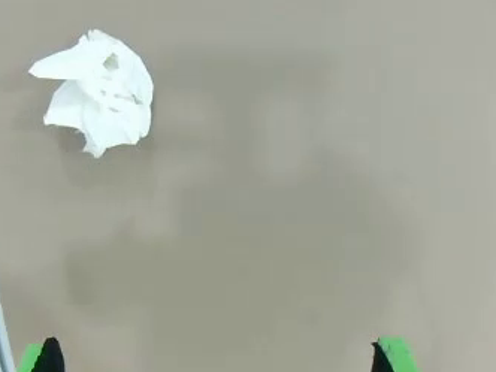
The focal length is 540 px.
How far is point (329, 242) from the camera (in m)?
0.26
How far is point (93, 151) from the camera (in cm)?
24.4
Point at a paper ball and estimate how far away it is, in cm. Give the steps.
Location: (94, 94)
Opposite edges: (48, 125), (145, 68)
Size in the image = √((145 - 48)² + (125 - 68)²) = 113 px
Physical size ≈ 5.1 cm
Distance = focal length × physical size / size in the image = 540 × 5.1 / 113 = 24.4 cm
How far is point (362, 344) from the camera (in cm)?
25.9
